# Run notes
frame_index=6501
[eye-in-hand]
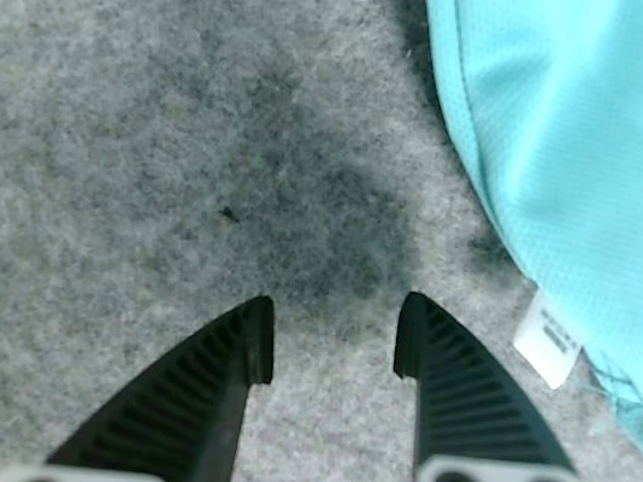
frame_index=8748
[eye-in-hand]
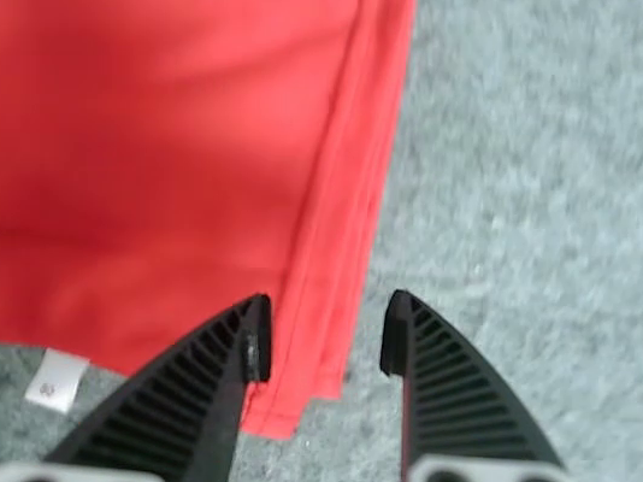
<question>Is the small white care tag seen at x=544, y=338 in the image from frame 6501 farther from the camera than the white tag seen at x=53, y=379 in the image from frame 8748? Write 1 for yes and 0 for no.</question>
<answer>0</answer>
